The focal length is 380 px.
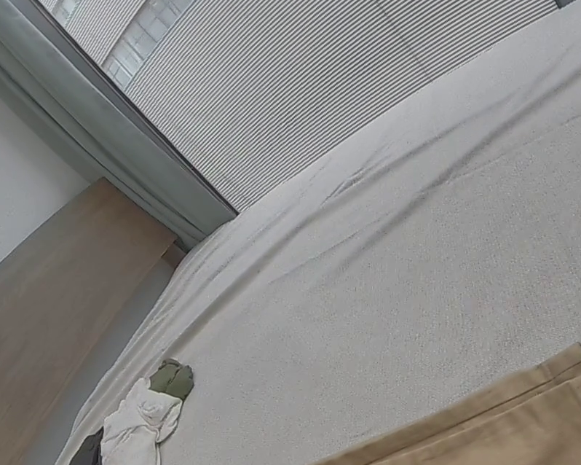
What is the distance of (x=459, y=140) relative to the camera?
1.670ft

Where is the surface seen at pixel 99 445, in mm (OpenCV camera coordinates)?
(-315, 316, 516)

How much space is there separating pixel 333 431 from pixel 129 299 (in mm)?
1218

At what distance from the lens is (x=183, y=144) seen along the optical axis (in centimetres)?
147.3

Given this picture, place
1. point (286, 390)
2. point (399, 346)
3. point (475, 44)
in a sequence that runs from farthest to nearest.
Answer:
point (475, 44), point (286, 390), point (399, 346)

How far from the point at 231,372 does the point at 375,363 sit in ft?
0.835

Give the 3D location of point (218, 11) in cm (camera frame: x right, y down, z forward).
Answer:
(-25.2, -71.7, 118.2)

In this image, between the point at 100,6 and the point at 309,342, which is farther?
the point at 100,6

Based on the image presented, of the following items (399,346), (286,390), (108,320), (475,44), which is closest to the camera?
(399,346)

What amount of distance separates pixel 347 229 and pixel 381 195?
0.072 m

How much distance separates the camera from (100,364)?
1.112 m

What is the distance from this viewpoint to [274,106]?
129.3 cm

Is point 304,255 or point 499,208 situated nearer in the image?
point 499,208

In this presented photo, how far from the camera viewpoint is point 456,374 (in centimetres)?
22.3

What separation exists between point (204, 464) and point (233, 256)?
2.007ft

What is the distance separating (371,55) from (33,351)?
1319mm

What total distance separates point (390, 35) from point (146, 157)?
0.912 meters

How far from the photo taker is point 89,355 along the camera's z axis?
1.093 metres

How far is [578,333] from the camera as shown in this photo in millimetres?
174

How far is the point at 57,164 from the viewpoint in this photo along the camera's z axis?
57.20 inches

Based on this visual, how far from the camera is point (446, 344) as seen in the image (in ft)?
0.821

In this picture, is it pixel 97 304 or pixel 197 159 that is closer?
pixel 97 304

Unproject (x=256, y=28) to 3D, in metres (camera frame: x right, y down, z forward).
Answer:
(-0.124, -0.653, 1.178)
